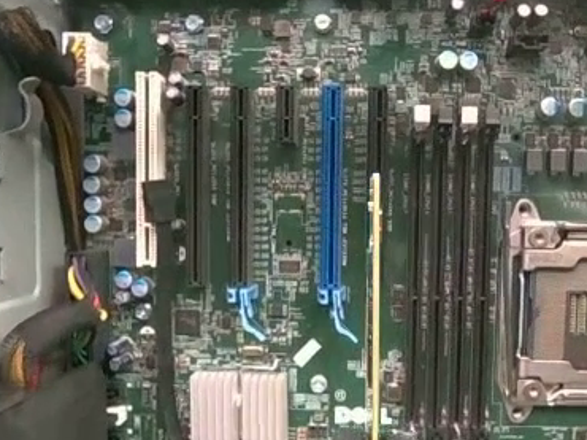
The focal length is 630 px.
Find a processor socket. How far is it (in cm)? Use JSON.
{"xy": [583, 285], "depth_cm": 28.4}
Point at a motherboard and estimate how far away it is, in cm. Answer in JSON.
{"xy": [575, 342], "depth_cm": 28.5}
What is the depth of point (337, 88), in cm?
27.5
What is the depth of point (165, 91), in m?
0.284
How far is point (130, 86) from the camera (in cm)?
28.7
